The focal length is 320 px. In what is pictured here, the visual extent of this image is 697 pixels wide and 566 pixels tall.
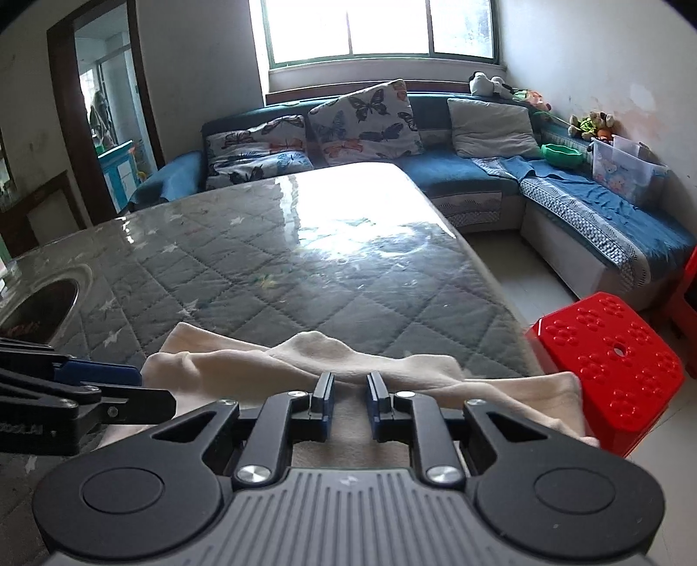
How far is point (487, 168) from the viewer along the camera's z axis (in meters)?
1.526

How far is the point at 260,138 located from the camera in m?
1.712

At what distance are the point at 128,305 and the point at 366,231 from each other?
27.6 cm

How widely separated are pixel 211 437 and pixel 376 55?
3.063 meters

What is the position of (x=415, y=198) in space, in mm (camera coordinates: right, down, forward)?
(92, -140, 419)

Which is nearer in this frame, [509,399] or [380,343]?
[509,399]

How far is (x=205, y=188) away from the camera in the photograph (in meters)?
1.629

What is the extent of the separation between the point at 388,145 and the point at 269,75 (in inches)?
52.58

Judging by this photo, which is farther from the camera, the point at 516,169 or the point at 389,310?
the point at 516,169

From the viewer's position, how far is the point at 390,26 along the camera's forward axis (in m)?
2.045

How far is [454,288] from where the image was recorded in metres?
0.266

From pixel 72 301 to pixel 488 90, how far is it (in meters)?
2.486

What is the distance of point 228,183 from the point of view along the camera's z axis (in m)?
1.592

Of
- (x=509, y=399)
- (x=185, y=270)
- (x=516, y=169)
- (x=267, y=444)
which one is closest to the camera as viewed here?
(x=267, y=444)

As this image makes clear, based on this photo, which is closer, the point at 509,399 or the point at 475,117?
the point at 509,399

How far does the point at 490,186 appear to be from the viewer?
142.5cm

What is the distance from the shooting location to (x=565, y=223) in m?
1.118

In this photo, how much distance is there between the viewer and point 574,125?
150.1 centimetres

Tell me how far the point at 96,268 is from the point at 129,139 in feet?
14.348

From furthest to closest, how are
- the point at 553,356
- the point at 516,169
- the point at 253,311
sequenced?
the point at 516,169 > the point at 553,356 > the point at 253,311

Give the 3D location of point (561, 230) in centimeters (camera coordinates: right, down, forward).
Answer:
(93.7, -31.3, 117.5)

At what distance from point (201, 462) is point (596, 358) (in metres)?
0.566

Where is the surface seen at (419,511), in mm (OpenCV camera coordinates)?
(12, 36, 46)
